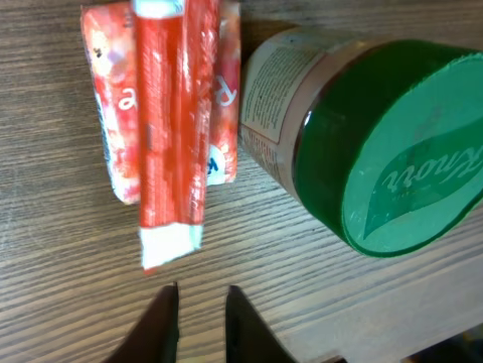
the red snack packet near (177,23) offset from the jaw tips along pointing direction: 34 mm.
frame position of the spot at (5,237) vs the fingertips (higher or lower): Higher.
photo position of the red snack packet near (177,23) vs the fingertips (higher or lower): Higher.
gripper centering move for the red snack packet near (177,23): 7 mm to the left and 73 mm up.
